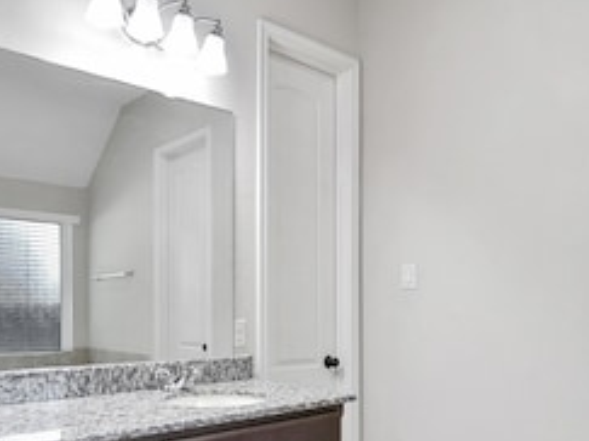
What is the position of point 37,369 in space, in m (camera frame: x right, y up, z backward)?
(-0.83, -0.48, -1.86)

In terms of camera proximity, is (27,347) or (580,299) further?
(580,299)

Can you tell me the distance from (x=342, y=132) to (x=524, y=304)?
1184 mm

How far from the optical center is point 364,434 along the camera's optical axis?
311 cm

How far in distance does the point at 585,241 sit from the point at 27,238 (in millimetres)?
1990

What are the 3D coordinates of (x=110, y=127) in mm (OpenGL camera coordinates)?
(-671, 325, -2233)

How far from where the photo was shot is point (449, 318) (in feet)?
9.48

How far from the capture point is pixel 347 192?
10.6ft

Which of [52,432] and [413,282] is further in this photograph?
[413,282]

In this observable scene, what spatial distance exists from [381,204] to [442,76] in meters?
0.61

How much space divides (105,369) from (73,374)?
0.12m

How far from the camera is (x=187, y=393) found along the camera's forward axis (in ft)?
7.27

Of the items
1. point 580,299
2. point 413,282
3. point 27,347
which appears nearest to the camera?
point 27,347

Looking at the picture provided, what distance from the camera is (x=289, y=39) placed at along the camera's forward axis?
299 centimetres

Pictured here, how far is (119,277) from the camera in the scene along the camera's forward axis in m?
2.14

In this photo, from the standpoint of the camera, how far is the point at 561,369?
2.55m

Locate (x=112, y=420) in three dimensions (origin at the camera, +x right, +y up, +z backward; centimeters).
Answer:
(-49, -53, -156)

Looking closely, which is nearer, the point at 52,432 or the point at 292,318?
the point at 52,432

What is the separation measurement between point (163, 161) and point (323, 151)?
105cm

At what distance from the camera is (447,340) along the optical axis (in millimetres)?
2888

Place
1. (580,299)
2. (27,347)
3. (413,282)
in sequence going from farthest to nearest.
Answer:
(413,282)
(580,299)
(27,347)

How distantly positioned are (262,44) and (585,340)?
171cm

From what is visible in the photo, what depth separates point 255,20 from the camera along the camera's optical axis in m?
2.84
